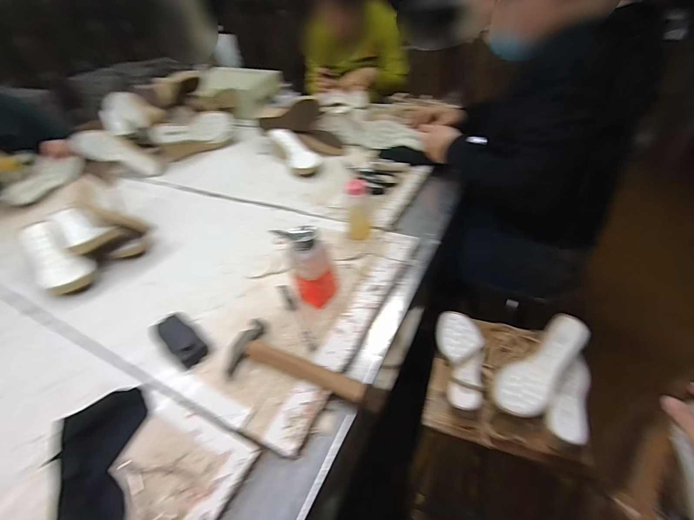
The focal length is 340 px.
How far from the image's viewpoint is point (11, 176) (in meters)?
1.120

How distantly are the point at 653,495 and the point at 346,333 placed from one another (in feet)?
2.030

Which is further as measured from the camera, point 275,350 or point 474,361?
point 474,361

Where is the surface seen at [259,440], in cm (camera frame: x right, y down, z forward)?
(-10.5, 21.7, 41.1)

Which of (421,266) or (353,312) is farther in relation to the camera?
(421,266)

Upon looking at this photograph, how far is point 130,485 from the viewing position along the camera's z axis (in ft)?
1.246

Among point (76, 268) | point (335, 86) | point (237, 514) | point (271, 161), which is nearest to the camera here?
point (237, 514)

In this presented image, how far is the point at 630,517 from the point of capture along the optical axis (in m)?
0.584

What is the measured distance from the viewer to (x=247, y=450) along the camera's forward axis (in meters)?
0.405

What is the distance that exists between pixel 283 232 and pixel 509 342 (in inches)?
19.64

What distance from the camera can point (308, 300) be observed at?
1.839ft

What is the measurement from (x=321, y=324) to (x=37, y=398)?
0.420 m

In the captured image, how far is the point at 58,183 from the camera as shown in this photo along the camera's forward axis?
103.4cm

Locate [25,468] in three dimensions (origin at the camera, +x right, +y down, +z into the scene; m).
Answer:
(-0.385, 0.250, 0.410)

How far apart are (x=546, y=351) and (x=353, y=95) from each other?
106.3 cm

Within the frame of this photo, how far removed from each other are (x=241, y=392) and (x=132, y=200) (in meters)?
0.681

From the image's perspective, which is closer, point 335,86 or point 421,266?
point 421,266

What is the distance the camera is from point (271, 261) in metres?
0.636

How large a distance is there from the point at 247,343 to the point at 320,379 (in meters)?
0.120

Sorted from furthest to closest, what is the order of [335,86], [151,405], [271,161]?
[335,86]
[271,161]
[151,405]

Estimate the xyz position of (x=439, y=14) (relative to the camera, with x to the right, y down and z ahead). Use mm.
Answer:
(325, -864, 1203)

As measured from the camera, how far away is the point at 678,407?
0.381 metres

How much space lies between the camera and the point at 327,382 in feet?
1.483
